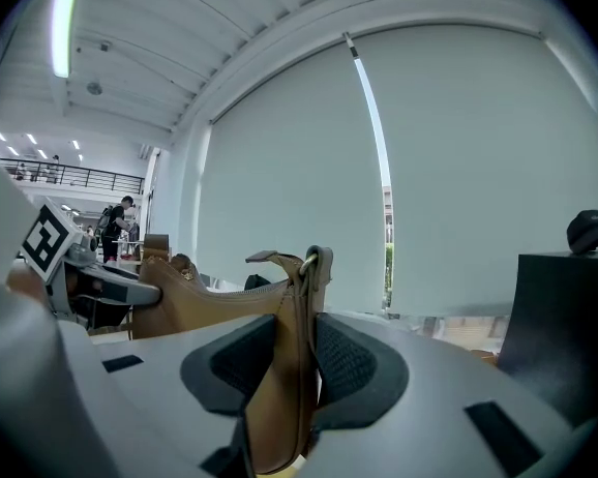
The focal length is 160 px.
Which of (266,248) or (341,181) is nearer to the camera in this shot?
(341,181)

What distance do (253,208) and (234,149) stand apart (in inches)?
26.07

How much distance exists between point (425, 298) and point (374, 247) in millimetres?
302

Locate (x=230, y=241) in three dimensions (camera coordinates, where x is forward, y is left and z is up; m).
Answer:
(1.173, 0.539, -0.022)

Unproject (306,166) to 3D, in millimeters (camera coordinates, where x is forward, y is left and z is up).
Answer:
(821, -43, 405)

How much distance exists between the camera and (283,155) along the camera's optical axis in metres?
0.91

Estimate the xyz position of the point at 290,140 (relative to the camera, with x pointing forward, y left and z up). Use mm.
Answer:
(886, 55, 620)

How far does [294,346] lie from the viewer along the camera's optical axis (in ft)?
0.33

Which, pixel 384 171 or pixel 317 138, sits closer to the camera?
pixel 384 171

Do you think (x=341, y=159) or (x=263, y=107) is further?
(x=263, y=107)

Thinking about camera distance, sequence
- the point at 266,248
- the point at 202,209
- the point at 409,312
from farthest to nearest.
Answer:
the point at 202,209 > the point at 266,248 > the point at 409,312

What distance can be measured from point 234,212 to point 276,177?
1.516ft

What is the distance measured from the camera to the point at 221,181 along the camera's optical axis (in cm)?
128.6

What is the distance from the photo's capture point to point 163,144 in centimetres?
183.8

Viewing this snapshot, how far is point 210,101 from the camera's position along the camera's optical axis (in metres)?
1.29

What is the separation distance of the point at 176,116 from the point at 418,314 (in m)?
3.29

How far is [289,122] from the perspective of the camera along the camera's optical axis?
35.19 inches

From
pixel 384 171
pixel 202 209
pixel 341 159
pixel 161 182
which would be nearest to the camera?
pixel 384 171

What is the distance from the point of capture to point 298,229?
84.5 cm

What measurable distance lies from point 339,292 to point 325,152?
28.26 inches

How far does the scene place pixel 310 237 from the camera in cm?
80.4

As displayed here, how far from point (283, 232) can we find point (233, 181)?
687 millimetres

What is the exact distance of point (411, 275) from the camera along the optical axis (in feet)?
1.78
